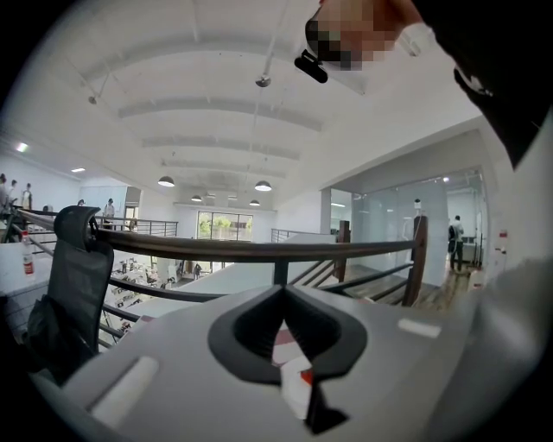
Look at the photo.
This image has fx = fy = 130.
How far is the surface at (279, 258) from where the picture was taken? Reply in plain English. 0.51 metres or so.
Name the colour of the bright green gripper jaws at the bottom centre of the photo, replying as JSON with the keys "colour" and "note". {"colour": "black", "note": "The gripper jaws are black, not bright green."}
How far is the dark rail at (260, 251) from the surface at (279, 258)? Reply in plain English. Approximately 0.08 metres.
What is the depth value of the dark rail at (260, 251)? Reply in plain English. The dark rail at (260, 251) sits about 0.48 metres away.
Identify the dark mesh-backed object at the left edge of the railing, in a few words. A black mesh chair
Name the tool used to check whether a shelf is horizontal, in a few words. A spirit level
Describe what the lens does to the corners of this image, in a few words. Fisheye view with dark corners
